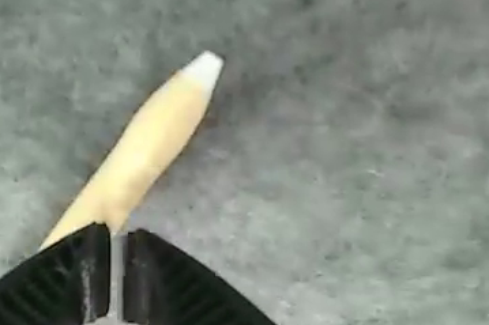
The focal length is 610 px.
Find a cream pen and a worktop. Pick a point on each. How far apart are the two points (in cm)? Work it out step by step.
Cream pen: pixel (151, 138), depth ≈ 12.3 cm
Worktop: pixel (397, 23), depth ≈ 11.7 cm
Offset in the image plane ≈ 5.2 cm
Depth offset = 12.3 - 11.7 = 0.6 cm
Total distance = sqrt(offset in the image plane^2 + depth offset^2) = sqrt(5.2^2 + 0.6^2) = 5.2 cm
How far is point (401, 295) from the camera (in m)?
0.14
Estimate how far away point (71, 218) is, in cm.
13.5
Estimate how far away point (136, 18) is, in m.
0.12
